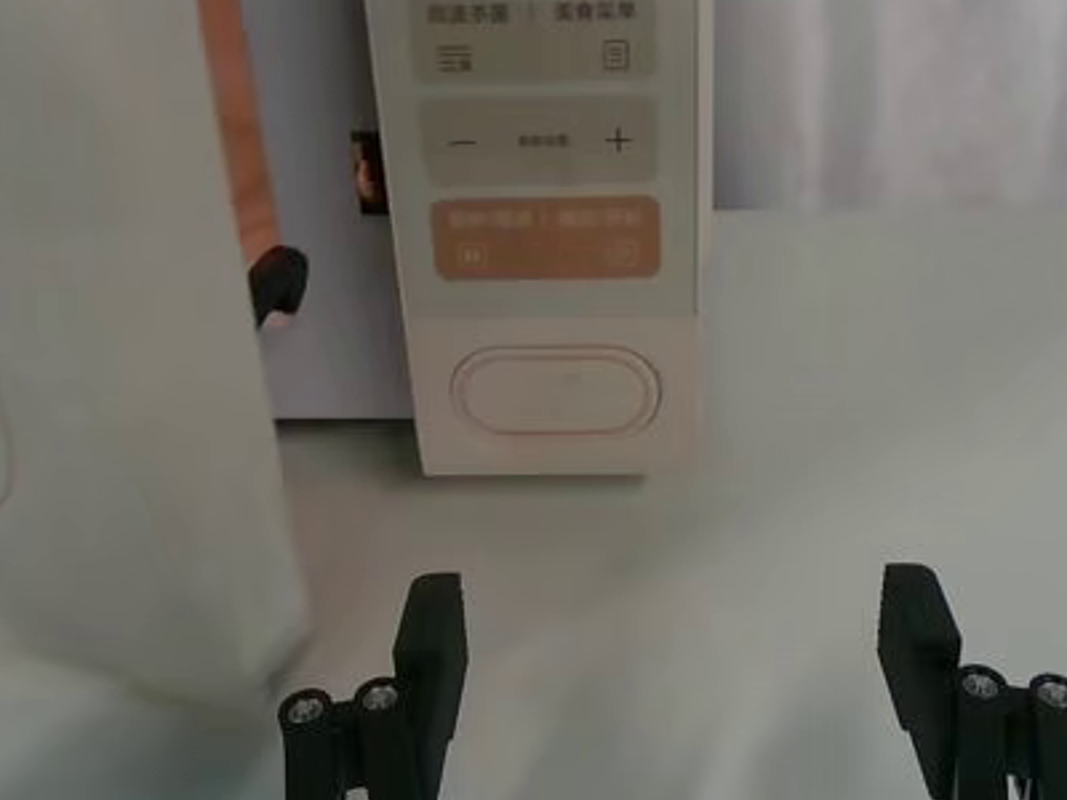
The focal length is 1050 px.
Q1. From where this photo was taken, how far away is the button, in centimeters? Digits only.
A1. 29.3

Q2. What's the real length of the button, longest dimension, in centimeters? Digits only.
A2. 5.8

